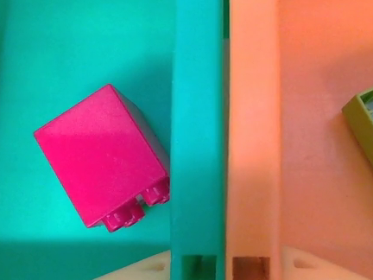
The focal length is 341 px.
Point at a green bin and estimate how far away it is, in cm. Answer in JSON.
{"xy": [200, 100], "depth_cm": 6.6}
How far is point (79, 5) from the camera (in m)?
0.16
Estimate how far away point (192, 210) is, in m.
0.06
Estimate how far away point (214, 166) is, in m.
0.06
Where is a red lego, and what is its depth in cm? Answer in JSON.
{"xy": [103, 154], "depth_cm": 11.2}
